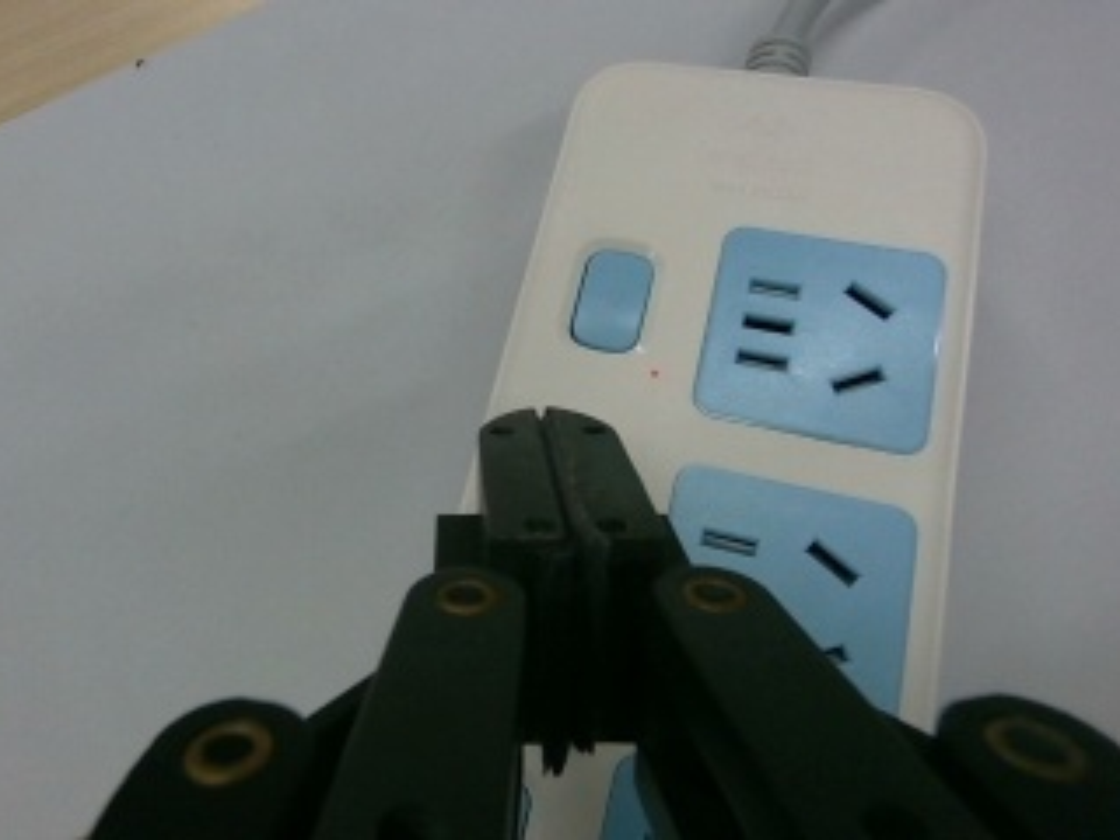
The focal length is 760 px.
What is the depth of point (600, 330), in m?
0.12
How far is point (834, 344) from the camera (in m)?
0.12
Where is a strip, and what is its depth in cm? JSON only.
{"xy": [789, 264], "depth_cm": 12.2}
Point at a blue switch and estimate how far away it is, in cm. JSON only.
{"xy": [614, 299], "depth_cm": 12.6}
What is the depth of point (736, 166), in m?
0.13
